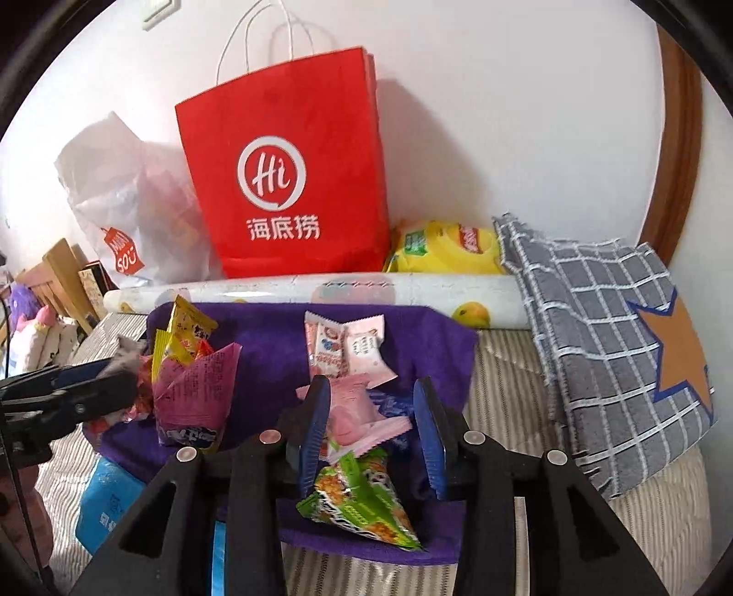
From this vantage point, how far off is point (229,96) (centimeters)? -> 19.4 cm.
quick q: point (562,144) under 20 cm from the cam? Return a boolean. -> false
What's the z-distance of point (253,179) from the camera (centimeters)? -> The depth is 26.0 cm.
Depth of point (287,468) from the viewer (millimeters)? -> That's 68 mm.
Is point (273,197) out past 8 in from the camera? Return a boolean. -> true
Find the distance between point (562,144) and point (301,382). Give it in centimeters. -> Best guess: 42.8 cm.
